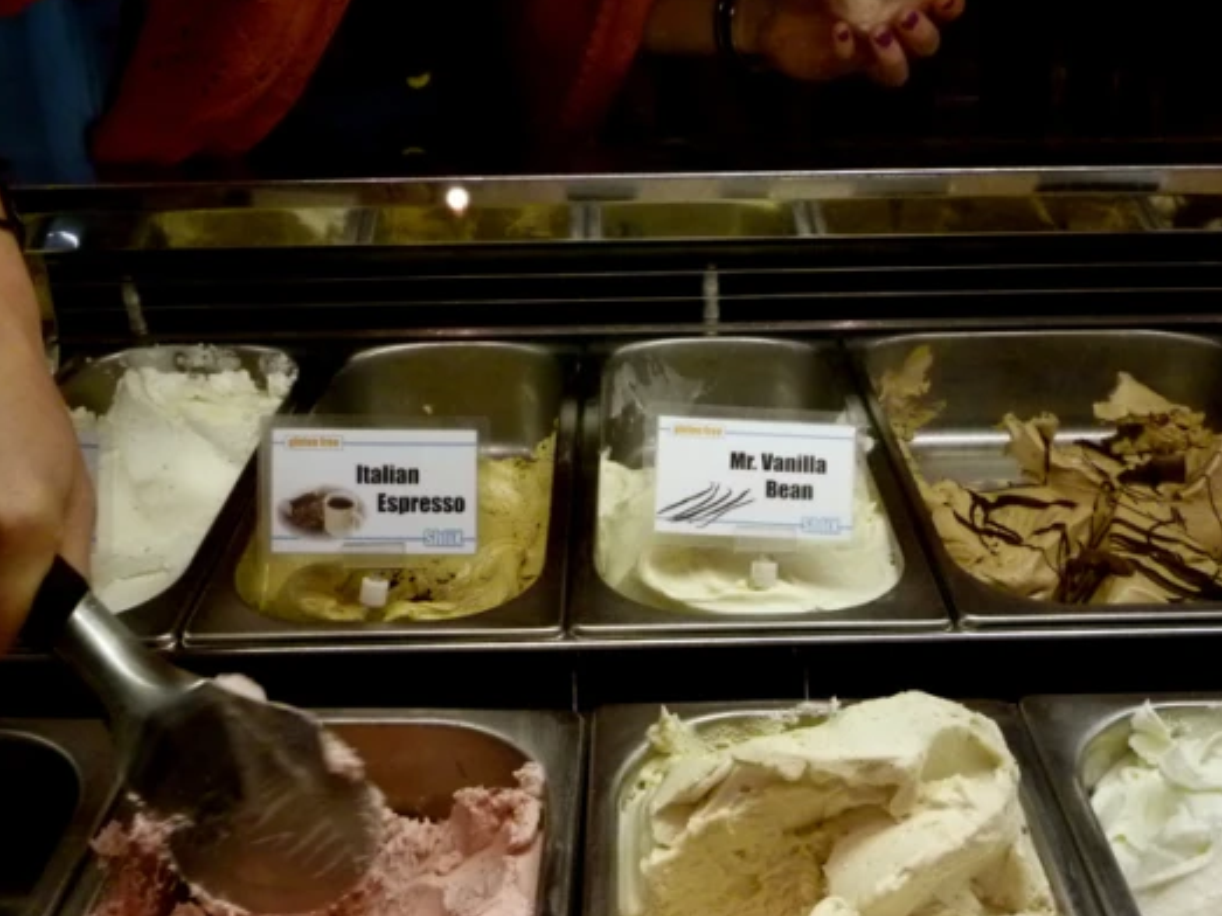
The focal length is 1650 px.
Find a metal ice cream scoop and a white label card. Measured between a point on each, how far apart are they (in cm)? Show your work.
Metal ice cream scoop: pixel (216, 765), depth ~ 54.2 cm
White label card: pixel (372, 491), depth ~ 70.2 cm
Gap in the image plane ~ 10.3 cm
Depth gap = 70.2 - 54.2 = 16.0 cm
Distance = sqrt(gap in the image plane**2 + depth gap**2) = sqrt(10.3**2 + 16.0**2) = 19.0 cm
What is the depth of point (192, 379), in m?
0.83
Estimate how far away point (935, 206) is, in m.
0.75
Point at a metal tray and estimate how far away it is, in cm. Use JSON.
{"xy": [1068, 898], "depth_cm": 57.3}
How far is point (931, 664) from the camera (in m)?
0.68
